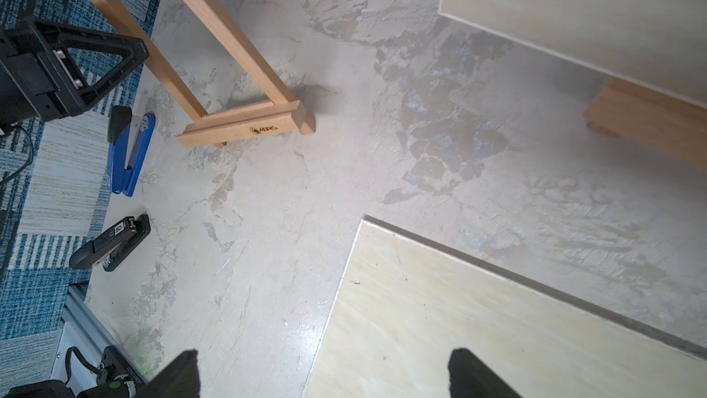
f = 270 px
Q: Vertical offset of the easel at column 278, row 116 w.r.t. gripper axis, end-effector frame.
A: Up 1.8 inches
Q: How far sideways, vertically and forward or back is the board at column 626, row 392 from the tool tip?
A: Right 8.0 inches, down 3.8 inches and forward 2.1 inches
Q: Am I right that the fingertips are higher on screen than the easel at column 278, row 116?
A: No
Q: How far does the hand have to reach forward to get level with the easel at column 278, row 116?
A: 9.3 inches
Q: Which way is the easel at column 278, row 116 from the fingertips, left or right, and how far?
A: Left 2.0 inches
